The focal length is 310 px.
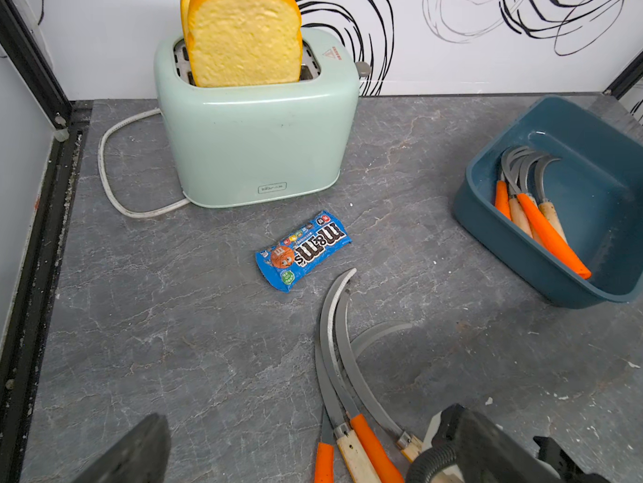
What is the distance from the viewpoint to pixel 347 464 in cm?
29.9

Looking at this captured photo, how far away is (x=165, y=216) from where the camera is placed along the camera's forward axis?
413 millimetres

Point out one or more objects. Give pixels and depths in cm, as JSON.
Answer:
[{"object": "teal storage box", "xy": [610, 205], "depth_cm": 56.3}]

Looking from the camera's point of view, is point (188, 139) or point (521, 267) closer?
point (188, 139)

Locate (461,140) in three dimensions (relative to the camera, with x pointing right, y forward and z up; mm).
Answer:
(258, 594, 175)

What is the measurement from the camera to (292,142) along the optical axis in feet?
1.194

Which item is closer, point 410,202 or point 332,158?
point 332,158

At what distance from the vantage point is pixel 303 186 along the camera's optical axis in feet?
1.427

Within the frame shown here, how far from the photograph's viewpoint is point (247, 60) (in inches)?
11.85

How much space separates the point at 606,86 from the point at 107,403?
113.4 centimetres

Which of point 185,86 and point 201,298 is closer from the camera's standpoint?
point 185,86

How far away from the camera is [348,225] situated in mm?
456

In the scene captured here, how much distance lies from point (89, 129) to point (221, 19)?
335 millimetres

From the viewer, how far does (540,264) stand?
409mm

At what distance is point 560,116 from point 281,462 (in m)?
0.698

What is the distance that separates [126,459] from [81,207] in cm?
43.0

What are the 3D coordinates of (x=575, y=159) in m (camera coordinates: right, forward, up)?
(0.474, 0.602, 0.142)

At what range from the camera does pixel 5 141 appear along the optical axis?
397 millimetres
